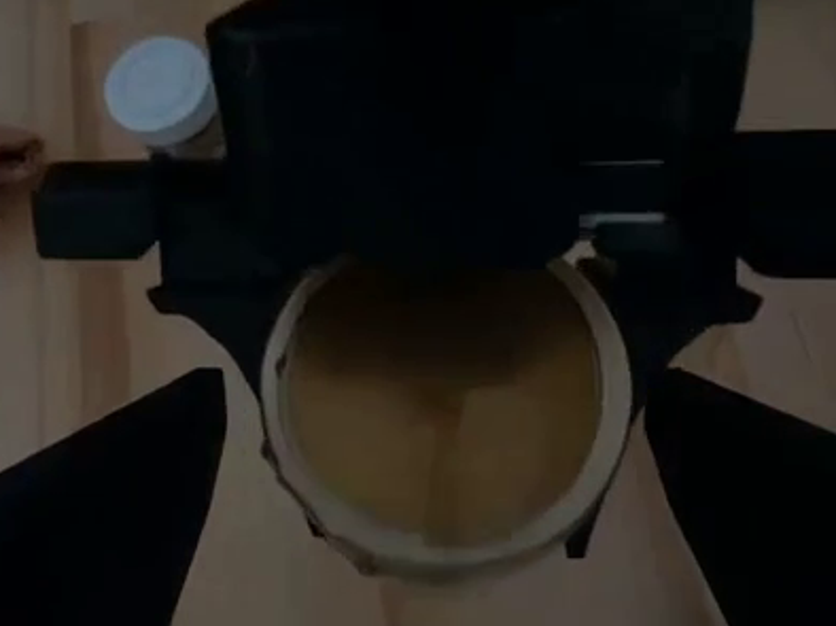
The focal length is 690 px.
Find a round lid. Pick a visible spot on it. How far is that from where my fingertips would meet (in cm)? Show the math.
Where the fingertips would meet: pixel (443, 404), depth ≈ 11.0 cm
Round lid: pixel (160, 94), depth ≈ 27.6 cm
Ahead = object depth - fingertip depth = 27.6 - 11.0 = 16.6 cm
Right of the fingertips ≈ -9.9 cm
Down from the fingertips ≈ -9.5 cm
Distance = sqrt(ahead^2 + right^2 + down^2) = sqrt(16.6^2 + (-9.9)^2 + (-9.5)^2) = 21.5 cm
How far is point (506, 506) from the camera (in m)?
0.104
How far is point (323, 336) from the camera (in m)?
0.115
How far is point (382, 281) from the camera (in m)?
0.117
